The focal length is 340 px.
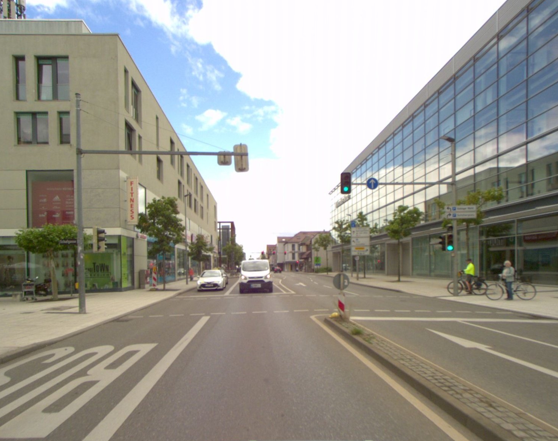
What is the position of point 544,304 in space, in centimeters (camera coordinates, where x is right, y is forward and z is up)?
(1025, 1392, -334)

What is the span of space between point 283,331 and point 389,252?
124ft

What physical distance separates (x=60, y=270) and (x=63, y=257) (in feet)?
12.6

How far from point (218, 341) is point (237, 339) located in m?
0.46

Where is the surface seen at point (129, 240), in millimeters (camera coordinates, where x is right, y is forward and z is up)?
(-10343, 22833, -1404)

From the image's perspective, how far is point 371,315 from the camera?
11.0m

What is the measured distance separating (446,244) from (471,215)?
1.84 m

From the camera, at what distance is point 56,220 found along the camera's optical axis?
21484 millimetres

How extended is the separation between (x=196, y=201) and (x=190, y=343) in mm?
46241

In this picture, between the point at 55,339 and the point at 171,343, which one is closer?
the point at 171,343

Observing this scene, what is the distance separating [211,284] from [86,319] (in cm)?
1161

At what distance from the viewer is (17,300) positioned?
660 inches

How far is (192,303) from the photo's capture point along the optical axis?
15808 millimetres

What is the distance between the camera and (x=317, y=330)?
8.36 m

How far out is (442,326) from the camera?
9.41m

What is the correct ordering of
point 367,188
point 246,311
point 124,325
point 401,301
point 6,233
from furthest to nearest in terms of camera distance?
point 6,233 > point 367,188 > point 401,301 > point 246,311 > point 124,325

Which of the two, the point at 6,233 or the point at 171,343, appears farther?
the point at 6,233

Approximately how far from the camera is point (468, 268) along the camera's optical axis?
59.2ft

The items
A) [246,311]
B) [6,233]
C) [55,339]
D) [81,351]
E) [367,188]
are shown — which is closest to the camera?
[81,351]

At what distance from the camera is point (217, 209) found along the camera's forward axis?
79.4 metres

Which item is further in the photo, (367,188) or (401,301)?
(367,188)

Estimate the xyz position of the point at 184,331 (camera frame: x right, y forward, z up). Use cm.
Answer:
(-254, 863, -294)

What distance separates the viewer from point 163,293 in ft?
68.0
